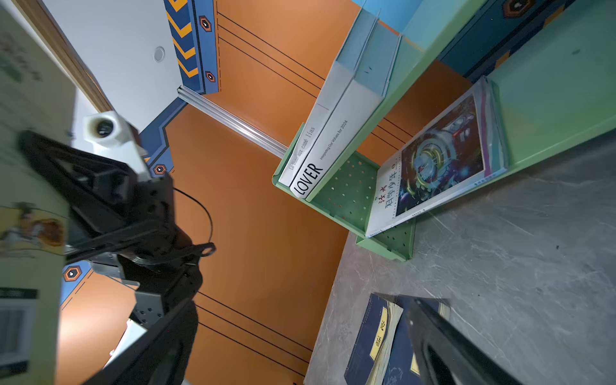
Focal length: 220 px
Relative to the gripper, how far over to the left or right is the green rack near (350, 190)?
111 millimetres to the right
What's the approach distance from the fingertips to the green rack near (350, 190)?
395 millimetres
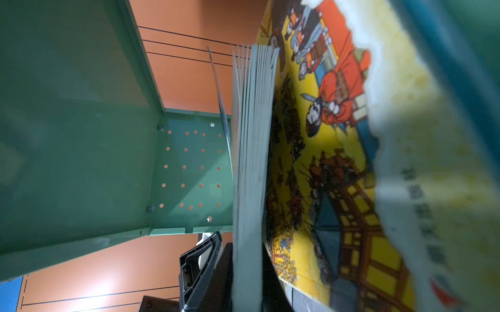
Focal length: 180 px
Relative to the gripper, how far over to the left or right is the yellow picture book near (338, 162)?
41 millimetres to the right
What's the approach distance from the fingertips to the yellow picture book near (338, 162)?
5 millimetres
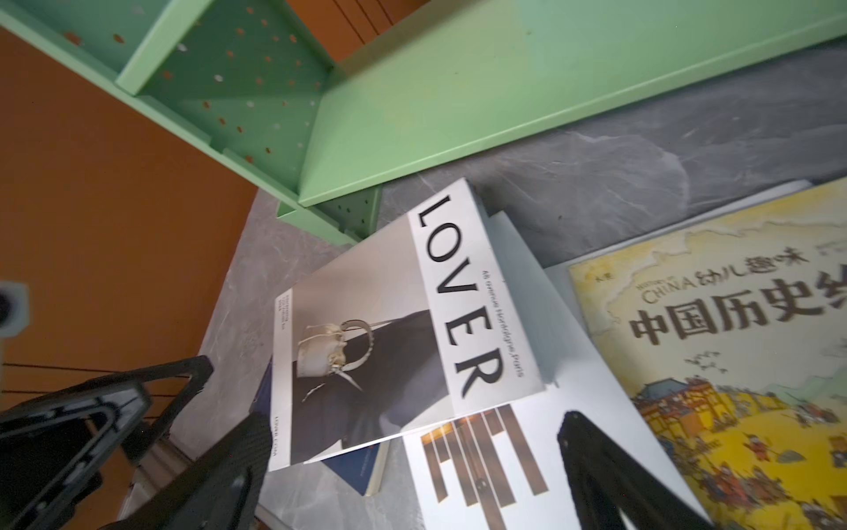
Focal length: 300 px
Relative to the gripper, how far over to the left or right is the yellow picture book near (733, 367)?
206 millimetres to the right
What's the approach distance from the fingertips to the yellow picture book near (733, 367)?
82 millimetres
